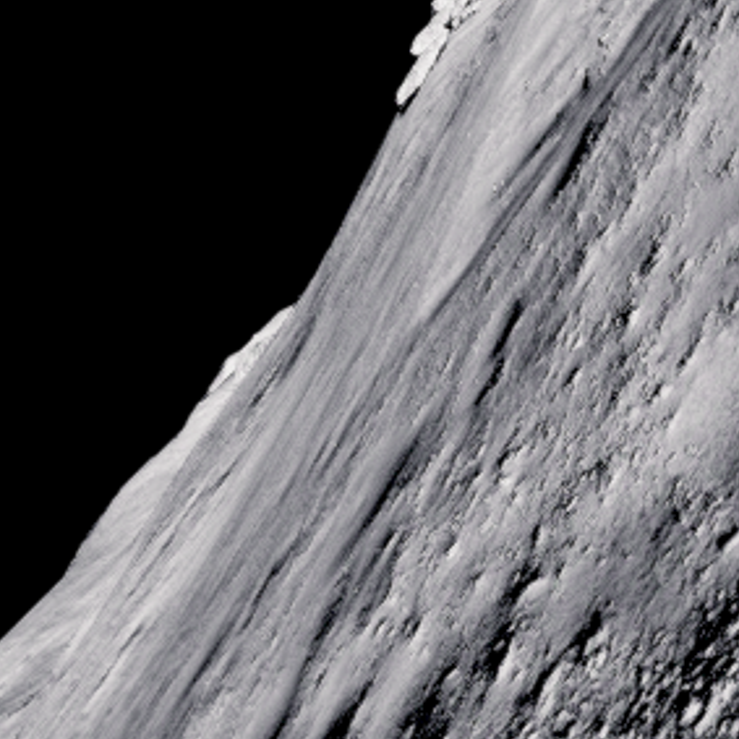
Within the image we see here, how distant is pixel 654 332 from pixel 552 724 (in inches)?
53.9

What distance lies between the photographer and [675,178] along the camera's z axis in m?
3.31

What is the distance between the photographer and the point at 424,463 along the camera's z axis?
469cm

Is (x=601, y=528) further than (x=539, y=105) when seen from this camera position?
No

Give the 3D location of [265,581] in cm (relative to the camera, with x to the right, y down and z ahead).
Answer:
(-91, 194, 774)

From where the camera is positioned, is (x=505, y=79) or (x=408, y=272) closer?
(x=408, y=272)

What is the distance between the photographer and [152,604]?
65.2 ft

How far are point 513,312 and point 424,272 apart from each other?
4.45 meters

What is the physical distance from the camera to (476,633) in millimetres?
2788

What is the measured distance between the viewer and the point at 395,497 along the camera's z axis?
16.1 feet

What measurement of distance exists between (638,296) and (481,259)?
3471 millimetres

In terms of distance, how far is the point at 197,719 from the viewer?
279 inches

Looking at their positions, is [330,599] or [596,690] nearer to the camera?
[596,690]

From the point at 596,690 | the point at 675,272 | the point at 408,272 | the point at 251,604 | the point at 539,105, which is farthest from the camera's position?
the point at 408,272

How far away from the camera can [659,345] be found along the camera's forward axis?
8.64 feet

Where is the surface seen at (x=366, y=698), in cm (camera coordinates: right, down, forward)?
(-2, 141, 350)

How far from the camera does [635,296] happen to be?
3.05 metres

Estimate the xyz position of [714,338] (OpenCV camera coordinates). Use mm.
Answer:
(995, -97, 2315)

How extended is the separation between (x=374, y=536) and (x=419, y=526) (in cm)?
81

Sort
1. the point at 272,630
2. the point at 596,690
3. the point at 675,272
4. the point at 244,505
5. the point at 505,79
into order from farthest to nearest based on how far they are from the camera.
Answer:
the point at 244,505, the point at 505,79, the point at 272,630, the point at 675,272, the point at 596,690

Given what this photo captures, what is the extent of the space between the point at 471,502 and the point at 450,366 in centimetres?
195

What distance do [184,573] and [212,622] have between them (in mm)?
8881

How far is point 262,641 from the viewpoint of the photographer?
6.44 m
